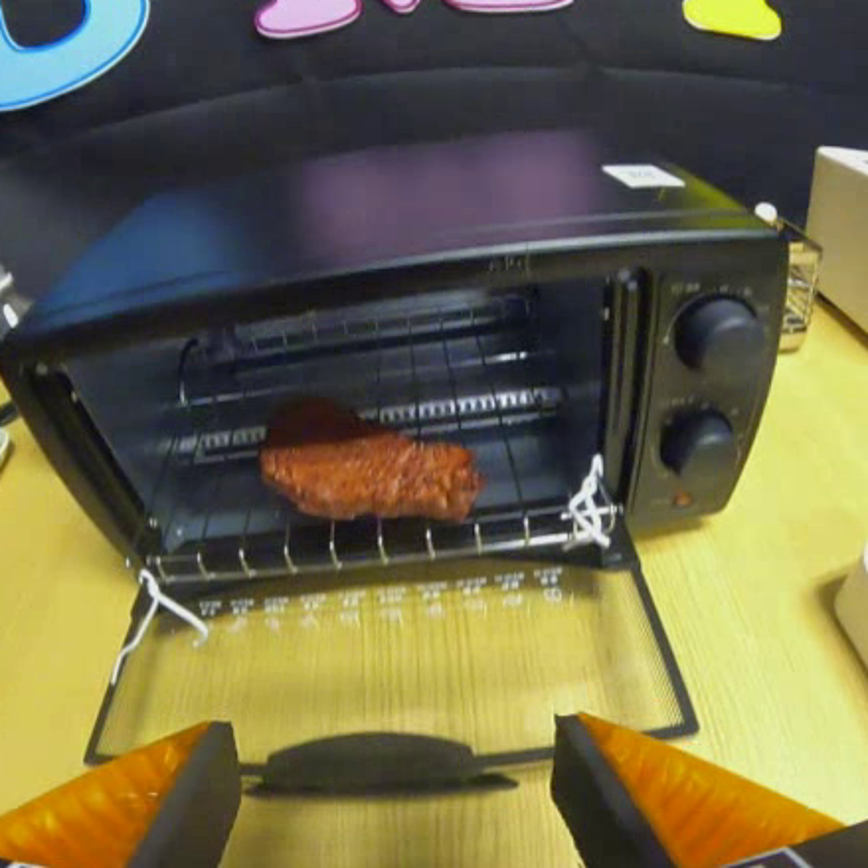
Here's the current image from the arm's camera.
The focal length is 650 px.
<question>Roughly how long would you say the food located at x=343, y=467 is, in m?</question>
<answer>about 0.099 m</answer>
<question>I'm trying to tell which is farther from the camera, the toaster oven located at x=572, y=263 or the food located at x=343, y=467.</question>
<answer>the food</answer>
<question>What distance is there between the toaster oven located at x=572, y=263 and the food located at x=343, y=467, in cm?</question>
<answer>about 13.7 cm</answer>
